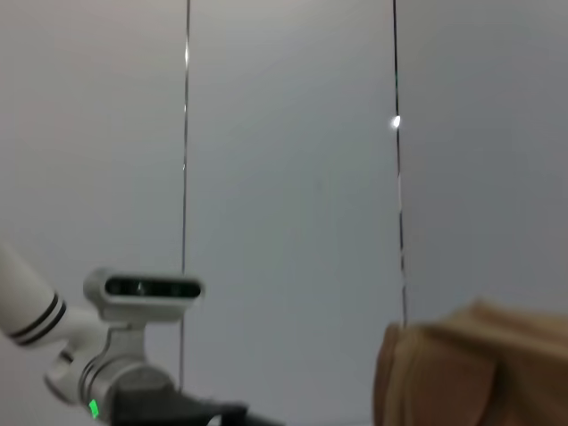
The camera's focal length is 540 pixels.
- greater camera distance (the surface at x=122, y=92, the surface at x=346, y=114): surface at x=346, y=114
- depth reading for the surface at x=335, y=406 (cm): 91
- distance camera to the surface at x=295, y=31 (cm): 97
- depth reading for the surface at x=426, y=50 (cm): 96
